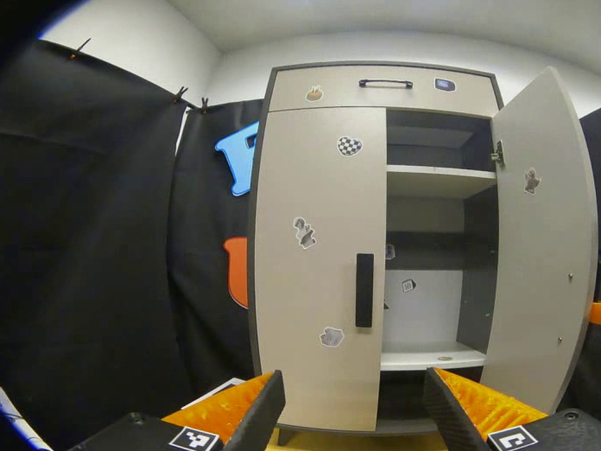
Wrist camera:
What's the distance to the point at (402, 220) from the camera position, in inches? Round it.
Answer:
approx. 30in
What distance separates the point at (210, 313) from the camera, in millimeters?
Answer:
approx. 1051mm
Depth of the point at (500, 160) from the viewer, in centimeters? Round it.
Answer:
approx. 42cm
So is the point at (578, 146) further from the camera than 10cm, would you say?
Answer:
yes
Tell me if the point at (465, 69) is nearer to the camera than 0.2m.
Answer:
no
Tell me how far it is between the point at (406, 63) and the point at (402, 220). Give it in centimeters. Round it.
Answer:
approx. 50cm
